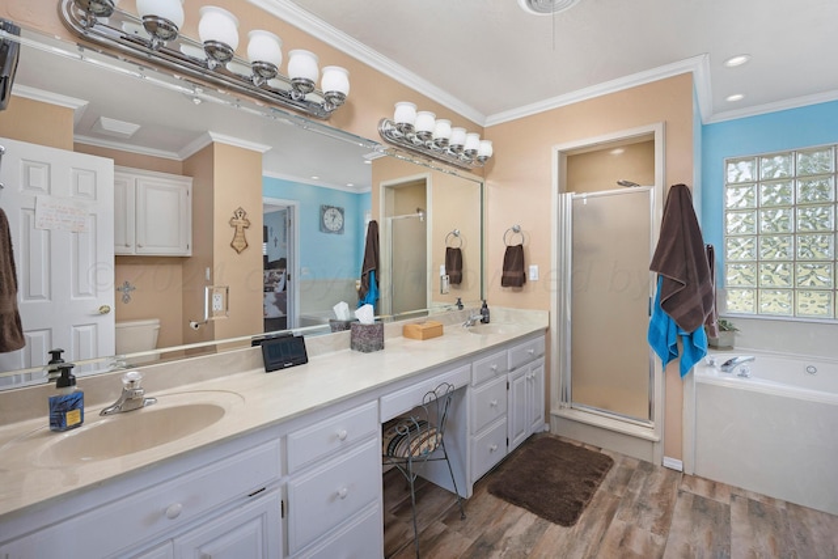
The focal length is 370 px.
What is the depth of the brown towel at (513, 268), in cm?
289.5
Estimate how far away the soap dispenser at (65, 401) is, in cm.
102.7
